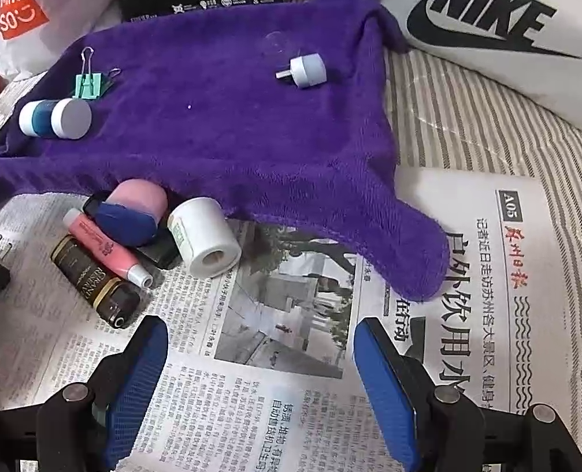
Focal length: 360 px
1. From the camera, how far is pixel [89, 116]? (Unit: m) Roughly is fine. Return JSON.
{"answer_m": 0.26}
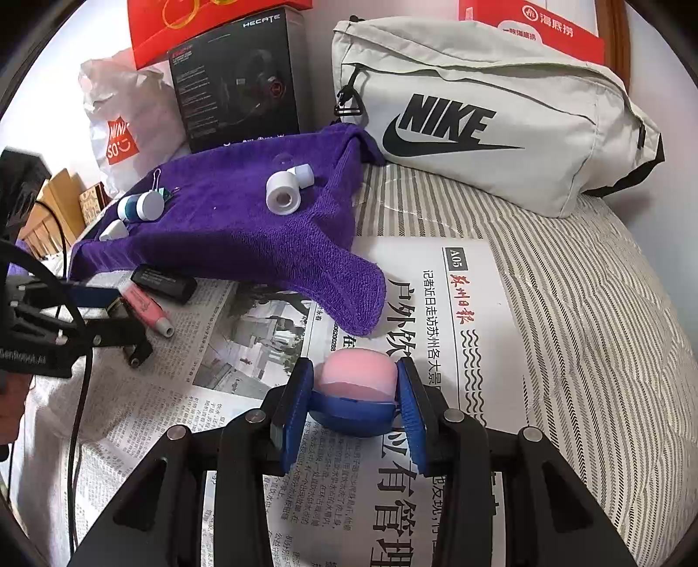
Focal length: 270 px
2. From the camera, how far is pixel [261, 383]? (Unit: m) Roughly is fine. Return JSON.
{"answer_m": 0.13}
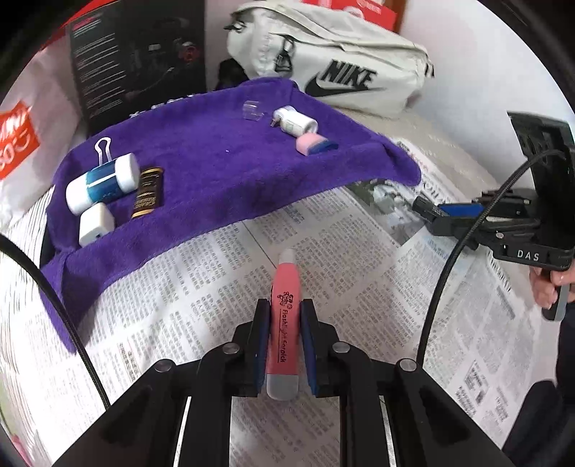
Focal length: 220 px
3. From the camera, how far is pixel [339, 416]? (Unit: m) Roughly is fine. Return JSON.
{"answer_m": 0.10}
